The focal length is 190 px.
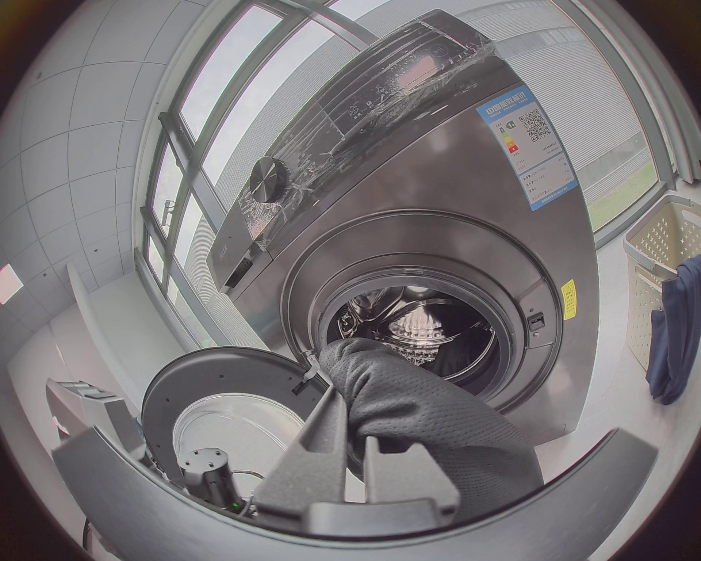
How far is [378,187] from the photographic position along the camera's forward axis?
0.183m

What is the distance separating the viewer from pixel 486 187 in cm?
14.5

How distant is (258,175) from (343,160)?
117mm

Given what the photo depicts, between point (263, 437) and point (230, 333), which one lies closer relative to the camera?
point (263, 437)

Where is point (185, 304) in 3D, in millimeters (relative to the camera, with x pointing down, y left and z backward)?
(368, 2397, -2184)

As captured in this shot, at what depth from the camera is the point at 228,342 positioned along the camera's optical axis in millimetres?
2219

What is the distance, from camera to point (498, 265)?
176 millimetres

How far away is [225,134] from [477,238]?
67.90 inches

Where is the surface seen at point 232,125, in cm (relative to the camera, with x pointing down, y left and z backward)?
(-111.6, 85.4, -98.7)

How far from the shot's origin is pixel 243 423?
0.247m

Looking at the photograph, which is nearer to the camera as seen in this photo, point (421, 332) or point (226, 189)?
point (421, 332)

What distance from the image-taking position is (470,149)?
0.443ft

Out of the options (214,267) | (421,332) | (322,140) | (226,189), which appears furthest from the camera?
(226,189)

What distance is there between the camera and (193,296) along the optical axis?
204.9 centimetres

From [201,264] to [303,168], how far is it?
2.183 meters

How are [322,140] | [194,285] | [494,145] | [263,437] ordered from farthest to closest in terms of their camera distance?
1. [194,285]
2. [263,437]
3. [322,140]
4. [494,145]

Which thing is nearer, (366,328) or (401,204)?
(401,204)

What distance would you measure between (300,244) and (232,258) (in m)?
0.156

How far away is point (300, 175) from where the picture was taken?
0.652 ft

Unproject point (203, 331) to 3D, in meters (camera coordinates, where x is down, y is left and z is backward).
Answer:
(0.729, 2.045, -2.167)

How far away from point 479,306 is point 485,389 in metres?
0.172

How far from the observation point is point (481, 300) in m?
0.196

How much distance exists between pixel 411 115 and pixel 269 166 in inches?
6.67
